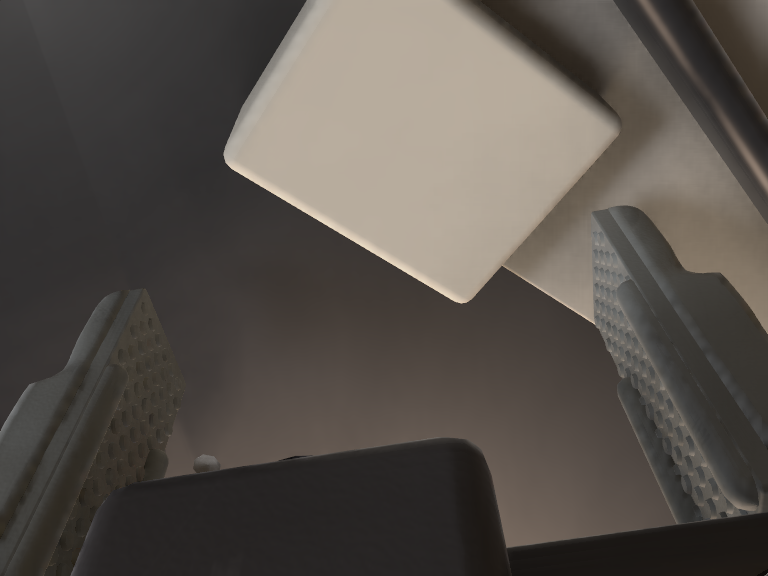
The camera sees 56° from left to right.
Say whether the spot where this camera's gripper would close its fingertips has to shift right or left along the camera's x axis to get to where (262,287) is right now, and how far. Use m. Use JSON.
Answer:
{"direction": "left", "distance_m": 0.029}

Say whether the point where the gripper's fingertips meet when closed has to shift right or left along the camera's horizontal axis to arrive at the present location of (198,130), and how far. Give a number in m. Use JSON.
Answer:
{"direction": "left", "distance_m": 0.040}

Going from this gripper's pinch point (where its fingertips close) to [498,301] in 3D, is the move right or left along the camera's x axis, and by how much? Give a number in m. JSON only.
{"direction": "right", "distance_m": 0.032}

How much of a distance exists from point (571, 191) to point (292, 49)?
0.069 metres

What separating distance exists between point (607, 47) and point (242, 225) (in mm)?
91

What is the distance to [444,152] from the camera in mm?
134

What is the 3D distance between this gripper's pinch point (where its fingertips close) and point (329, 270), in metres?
0.027

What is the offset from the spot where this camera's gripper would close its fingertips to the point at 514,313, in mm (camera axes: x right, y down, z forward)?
(37, 3, 32)

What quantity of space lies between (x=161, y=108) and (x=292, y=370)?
0.255 feet

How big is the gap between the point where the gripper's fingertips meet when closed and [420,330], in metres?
0.037

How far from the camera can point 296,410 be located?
20.5 centimetres

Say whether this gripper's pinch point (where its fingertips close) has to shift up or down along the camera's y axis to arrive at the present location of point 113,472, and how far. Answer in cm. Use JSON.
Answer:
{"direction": "down", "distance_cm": 2.9}

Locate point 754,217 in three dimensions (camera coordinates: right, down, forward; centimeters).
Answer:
(8.4, -1.6, 16.2)

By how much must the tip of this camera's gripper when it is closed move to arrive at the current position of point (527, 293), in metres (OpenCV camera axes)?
(0.040, -0.002, 0.029)

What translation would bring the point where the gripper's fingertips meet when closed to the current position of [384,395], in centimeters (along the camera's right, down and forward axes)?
(0.2, 2.7, 4.5)

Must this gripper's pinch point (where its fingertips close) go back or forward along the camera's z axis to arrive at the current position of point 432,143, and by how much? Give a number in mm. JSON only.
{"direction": "back", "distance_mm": 25}

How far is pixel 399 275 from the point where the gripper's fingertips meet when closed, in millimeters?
26

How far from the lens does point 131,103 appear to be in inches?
6.18

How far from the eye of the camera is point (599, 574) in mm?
67

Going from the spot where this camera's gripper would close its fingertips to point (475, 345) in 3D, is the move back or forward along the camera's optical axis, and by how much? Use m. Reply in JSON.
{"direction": "forward", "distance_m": 0.037}
